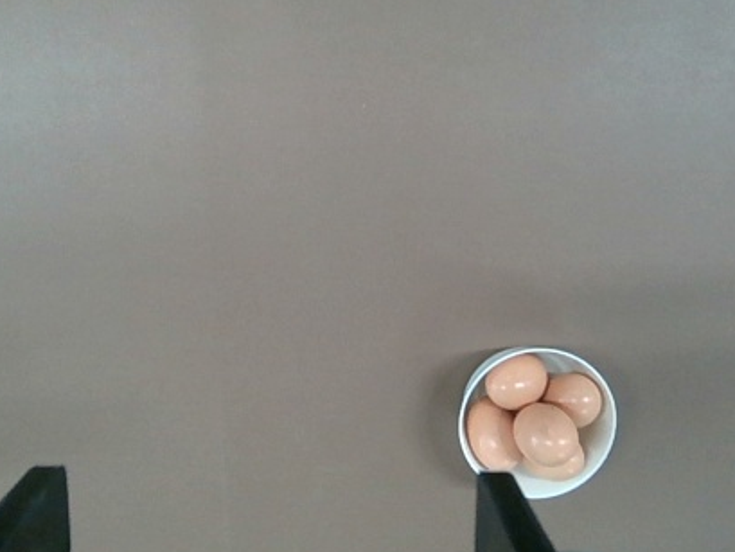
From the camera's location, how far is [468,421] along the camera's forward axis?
0.55m

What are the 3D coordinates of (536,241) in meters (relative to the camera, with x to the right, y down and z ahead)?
(0.131, -0.027, 0.552)

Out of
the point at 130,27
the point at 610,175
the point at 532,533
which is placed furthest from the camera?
the point at 610,175

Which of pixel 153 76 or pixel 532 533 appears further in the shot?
pixel 153 76

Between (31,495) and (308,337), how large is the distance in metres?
0.42

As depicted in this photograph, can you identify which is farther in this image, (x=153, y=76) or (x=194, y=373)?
(x=194, y=373)

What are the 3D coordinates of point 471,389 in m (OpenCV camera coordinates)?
(0.077, 0.084, 0.534)

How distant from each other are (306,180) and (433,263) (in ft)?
0.39

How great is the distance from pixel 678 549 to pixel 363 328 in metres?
0.32

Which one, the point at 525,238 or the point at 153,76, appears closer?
the point at 153,76

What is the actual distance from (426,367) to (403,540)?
14.8cm

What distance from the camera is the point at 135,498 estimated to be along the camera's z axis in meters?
0.57

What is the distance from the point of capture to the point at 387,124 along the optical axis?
532mm

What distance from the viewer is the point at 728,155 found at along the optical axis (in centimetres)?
54.6

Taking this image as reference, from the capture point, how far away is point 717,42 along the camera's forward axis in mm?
531

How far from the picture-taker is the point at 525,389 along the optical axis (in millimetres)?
528

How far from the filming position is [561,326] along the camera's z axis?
0.56m

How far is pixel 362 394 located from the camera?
56.8 centimetres

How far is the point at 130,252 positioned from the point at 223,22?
7.60 inches

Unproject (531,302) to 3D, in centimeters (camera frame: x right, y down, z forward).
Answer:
(12.8, 2.1, 56.0)

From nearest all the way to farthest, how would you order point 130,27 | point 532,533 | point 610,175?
point 532,533
point 130,27
point 610,175

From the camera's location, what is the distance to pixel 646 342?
22.40 inches

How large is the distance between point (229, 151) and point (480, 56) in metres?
0.21
